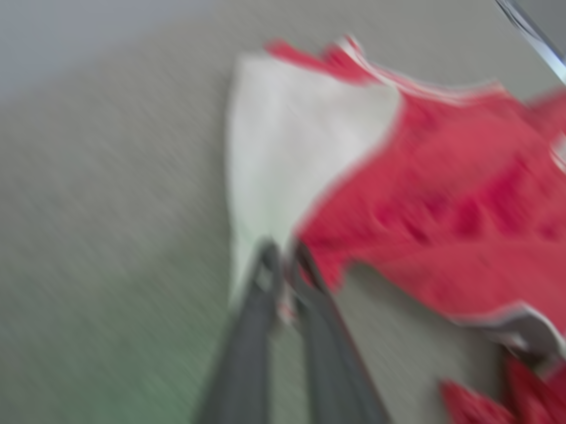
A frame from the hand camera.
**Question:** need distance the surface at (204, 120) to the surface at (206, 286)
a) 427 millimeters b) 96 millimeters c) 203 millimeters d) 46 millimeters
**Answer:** b

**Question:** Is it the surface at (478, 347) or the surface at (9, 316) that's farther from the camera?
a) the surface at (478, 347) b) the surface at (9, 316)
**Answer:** a

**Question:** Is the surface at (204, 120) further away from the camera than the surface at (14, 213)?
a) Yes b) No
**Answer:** a

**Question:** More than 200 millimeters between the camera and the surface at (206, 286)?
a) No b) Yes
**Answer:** a

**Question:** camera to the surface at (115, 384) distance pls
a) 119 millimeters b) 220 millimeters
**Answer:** a

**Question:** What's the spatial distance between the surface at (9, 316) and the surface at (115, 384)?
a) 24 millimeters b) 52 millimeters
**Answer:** b

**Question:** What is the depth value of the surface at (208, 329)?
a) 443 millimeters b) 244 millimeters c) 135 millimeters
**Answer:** c

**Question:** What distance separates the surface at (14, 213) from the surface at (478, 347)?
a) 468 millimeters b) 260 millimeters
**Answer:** b

